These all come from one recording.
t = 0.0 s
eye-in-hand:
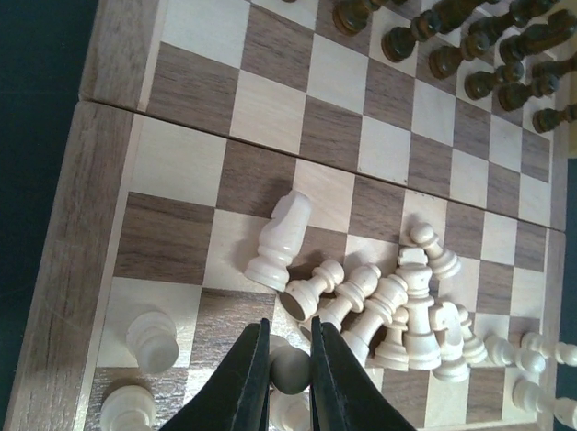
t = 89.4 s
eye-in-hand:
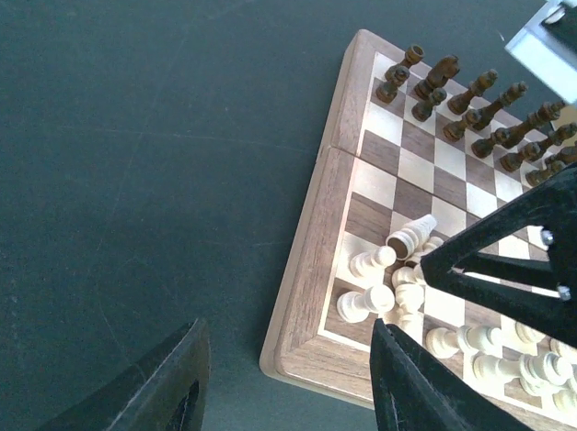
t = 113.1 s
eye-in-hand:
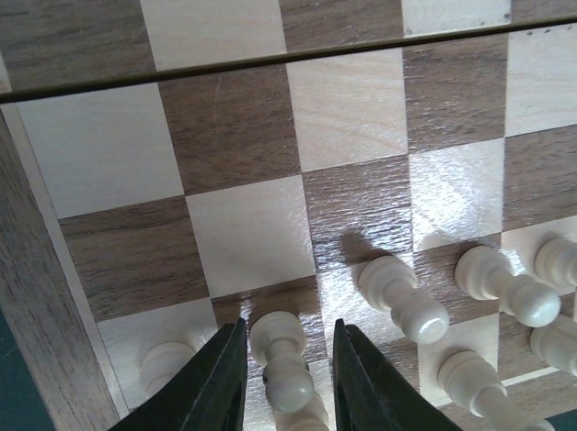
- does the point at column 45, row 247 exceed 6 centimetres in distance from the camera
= yes
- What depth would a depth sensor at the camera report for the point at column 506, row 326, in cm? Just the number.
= 12.4
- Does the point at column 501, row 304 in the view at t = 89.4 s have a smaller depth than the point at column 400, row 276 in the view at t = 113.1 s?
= no
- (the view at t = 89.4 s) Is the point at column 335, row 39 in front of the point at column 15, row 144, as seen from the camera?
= no
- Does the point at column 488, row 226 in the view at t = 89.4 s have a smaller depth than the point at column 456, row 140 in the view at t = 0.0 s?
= yes
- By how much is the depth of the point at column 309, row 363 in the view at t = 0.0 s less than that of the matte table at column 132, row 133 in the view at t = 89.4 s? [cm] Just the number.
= 13.3
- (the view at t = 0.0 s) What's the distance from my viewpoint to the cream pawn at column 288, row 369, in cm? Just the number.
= 8.2
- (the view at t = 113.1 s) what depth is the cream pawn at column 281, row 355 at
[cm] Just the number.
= 9.1
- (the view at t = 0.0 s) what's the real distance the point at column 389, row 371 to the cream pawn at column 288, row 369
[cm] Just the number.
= 10.8
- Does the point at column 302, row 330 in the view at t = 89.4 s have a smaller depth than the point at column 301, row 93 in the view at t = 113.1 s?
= no
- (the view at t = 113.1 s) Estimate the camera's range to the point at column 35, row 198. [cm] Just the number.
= 8.5
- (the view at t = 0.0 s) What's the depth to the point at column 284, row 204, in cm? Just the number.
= 14.1
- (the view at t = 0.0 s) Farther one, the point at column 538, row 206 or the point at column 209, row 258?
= point at column 538, row 206
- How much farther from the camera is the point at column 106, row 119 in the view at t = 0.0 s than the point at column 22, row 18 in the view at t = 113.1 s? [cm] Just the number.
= 4.6
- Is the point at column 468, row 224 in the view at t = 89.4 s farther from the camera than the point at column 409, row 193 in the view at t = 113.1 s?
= yes
